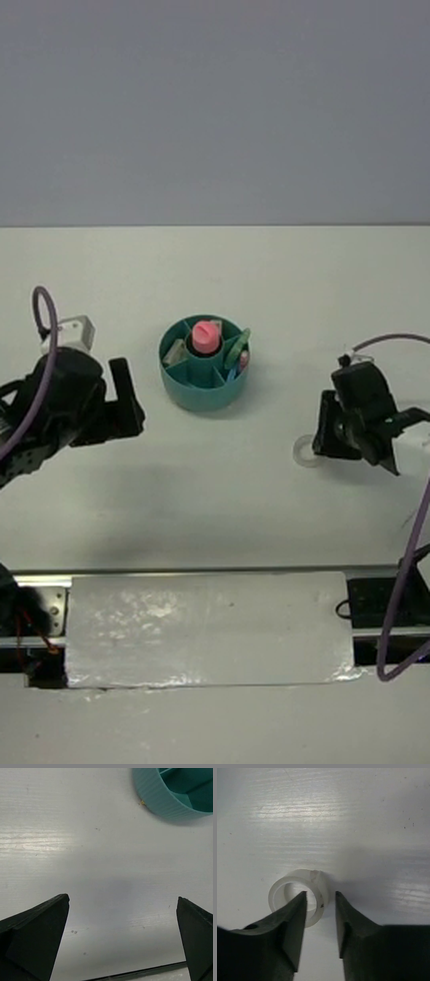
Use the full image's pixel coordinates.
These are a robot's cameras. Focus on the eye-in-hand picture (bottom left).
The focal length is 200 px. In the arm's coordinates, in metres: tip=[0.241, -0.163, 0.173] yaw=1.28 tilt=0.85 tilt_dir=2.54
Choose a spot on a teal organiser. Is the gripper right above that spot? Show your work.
Teal organiser: pixel (170, 803)
Going straight down, the gripper lands at: (91, 880)
Gap right in the picture ~ 0.085 m
Gap up in the picture ~ 0.102 m
Picture right, in the arm's axes = (cos(yaw), sin(yaw)) = (cos(1.28), sin(1.28)) = (0.287, 0.958)
Picture up, in the arm's axes = (-sin(yaw), cos(yaw)) = (-0.958, 0.287)
Move = gap right * picture right + gap up * picture up = 0.085 * (0.287, 0.958) + 0.102 * (-0.958, 0.287) = (-0.073, 0.111) m
Target = tip + move = (0.241, -0.163) + (-0.073, 0.111) = (0.168, -0.052) m
Length of the move = sqrt((-0.073)**2 + 0.111**2) = 0.133 m
Lined up (within 0.02 m)? 0.133 >= 0.02, so no
